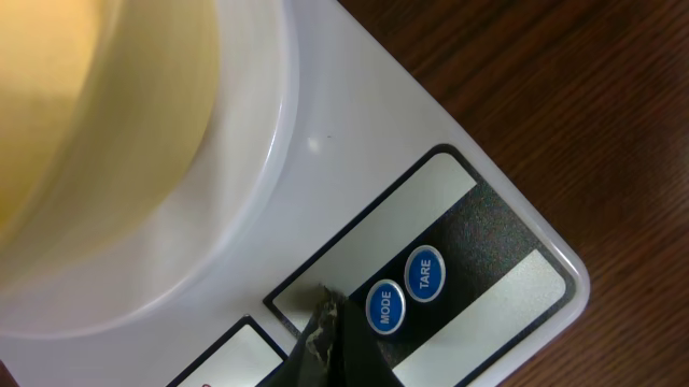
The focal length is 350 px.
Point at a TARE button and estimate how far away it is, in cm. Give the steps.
Location: (425, 272)
Endpoints: (424, 245), (424, 302)
Span in the image = 302 - 245 = 57 px
Physical span ~ 1.6 cm
Depth = focal length * physical span / span in the image = 350 * 1.6 / 57 = 9.8 cm
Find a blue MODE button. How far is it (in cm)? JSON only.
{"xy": [384, 307], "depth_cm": 9.7}
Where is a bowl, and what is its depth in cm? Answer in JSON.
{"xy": [98, 119], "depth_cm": 8.9}
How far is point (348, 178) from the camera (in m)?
0.10
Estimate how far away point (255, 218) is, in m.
0.10
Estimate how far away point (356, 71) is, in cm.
9.8
